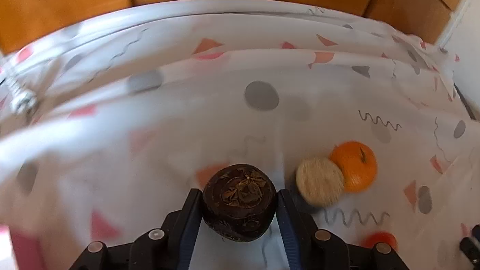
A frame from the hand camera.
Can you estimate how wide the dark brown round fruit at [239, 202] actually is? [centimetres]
about 4.0 cm
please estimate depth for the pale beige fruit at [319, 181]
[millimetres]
about 124 mm
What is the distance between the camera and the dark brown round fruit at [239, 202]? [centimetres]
about 10.4 cm
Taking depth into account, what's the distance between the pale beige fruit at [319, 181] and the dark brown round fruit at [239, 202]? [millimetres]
about 55 mm
